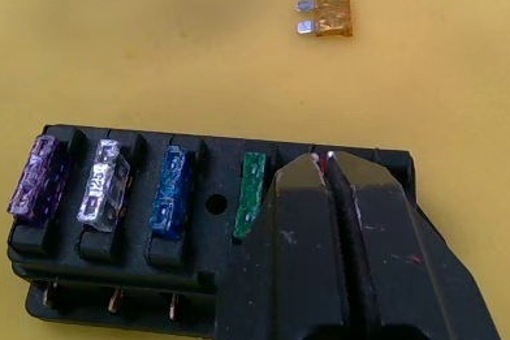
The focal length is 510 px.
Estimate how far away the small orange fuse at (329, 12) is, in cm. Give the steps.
True size: about 1.7 cm
Edge pixels: (301, 12), (350, 12)
Size in the image = 350 - 301 = 49 px
Distance from the camera = focal length * true size / size in the image = 510 * 1.7 / 49 = 17.7 cm
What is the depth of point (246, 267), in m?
0.06
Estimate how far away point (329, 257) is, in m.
0.06
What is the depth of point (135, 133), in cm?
12.9
